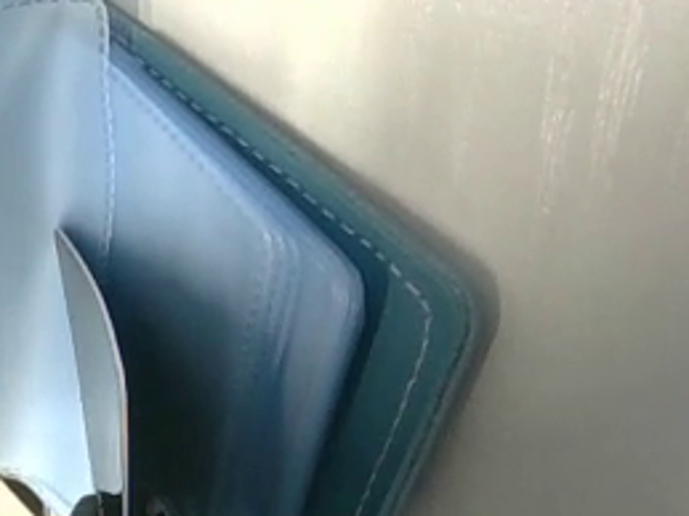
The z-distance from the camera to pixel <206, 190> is 12.4 cm.
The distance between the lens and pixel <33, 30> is 13.7 cm.
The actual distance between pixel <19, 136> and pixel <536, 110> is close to 7.8 cm.
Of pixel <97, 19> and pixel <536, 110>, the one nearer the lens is pixel <536, 110>.
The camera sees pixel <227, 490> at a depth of 13.7 cm.
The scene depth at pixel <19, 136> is 14.4 cm.
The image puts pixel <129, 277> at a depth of 14.3 cm.
